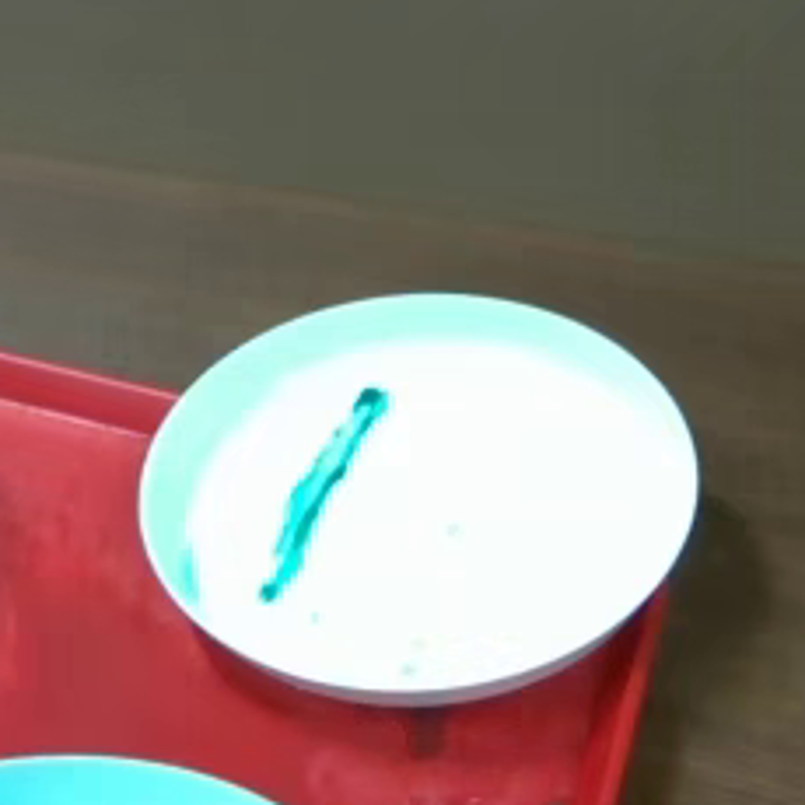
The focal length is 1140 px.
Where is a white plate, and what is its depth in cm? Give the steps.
Position in the image: (418, 488)
Opposite edges: (141, 500), (698, 500)
Span in the image = 698 - 141 = 557 px
Actual span ≈ 18.0 cm
Depth = focal length * actual span / span in the image = 1140 * 18.0 / 557 = 36.8 cm
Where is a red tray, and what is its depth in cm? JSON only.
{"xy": [43, 589], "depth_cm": 36.8}
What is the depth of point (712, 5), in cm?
57.0
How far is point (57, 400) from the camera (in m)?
0.463
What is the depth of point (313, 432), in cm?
41.9
